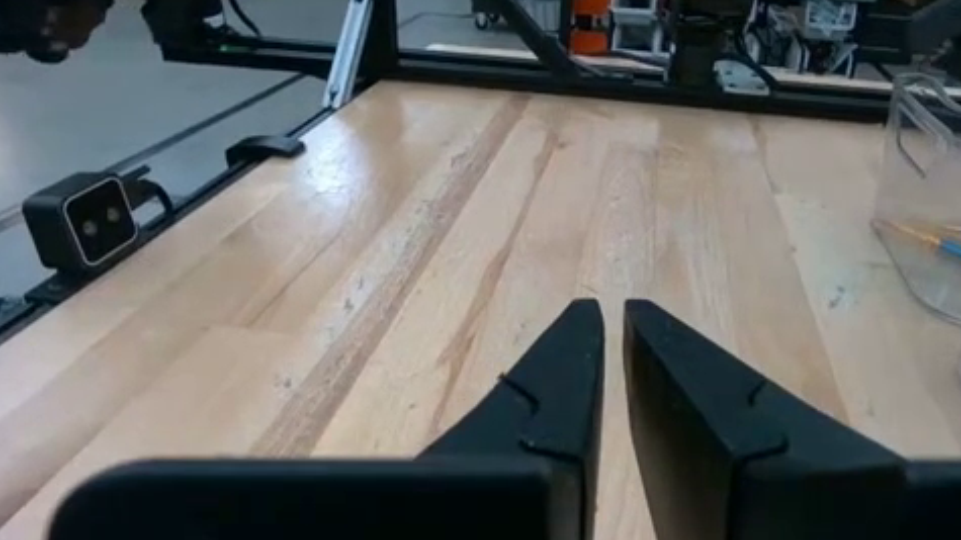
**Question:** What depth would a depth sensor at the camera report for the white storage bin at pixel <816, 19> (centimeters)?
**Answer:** Approximately 217.7 cm.

